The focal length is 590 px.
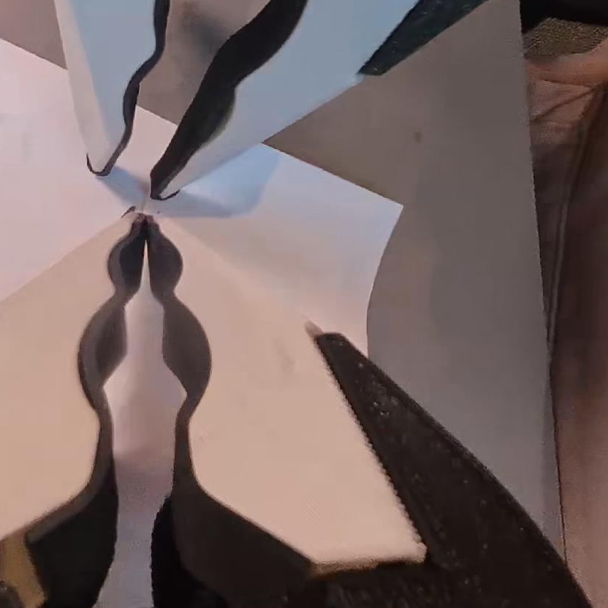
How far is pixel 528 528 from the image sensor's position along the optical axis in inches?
3.05

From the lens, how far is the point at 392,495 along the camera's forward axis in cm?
7.7

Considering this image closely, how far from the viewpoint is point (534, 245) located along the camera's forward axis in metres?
0.233

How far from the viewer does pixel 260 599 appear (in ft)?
0.237

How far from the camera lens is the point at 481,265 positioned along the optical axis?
0.221 meters

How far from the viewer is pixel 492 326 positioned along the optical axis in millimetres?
219

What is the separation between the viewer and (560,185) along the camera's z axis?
0.810 ft

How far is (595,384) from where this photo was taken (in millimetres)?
218
